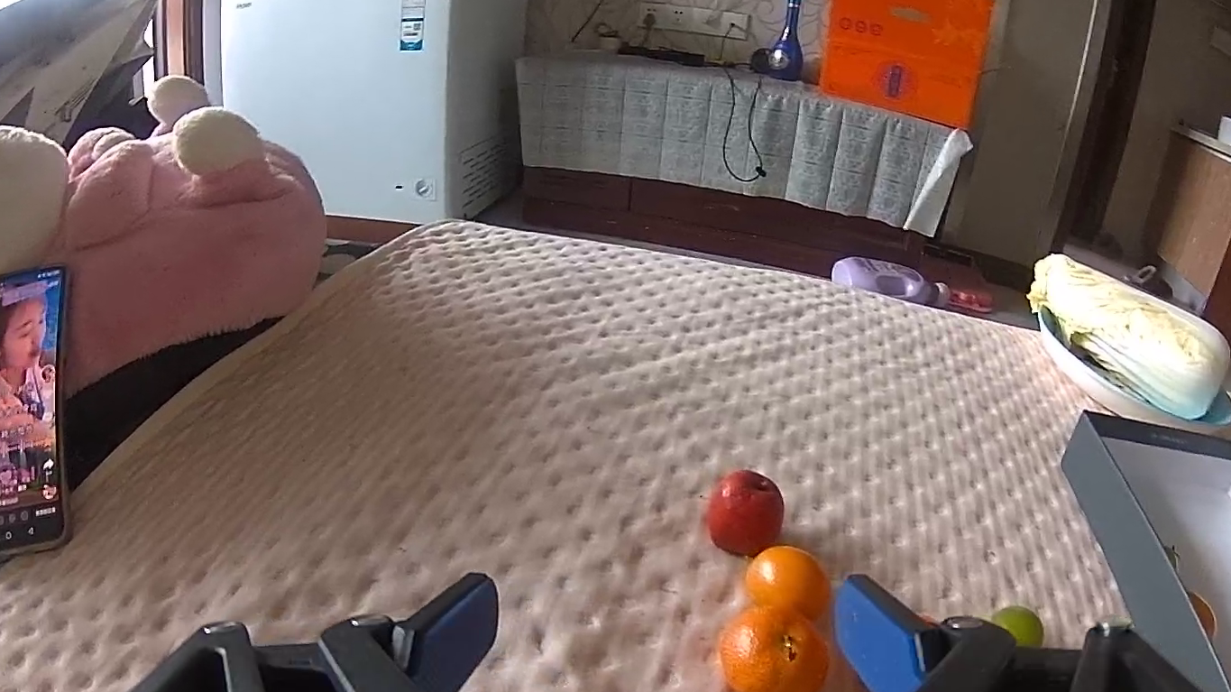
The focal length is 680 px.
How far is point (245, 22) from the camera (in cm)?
139.8
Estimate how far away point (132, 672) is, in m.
0.19
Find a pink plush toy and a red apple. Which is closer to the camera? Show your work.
Pink plush toy: pixel (191, 231), depth ≈ 31.3 cm
Red apple: pixel (748, 508), depth ≈ 28.1 cm
Comparison: 28.1 < 31.3
Answer: red apple
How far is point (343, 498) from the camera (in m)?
0.29
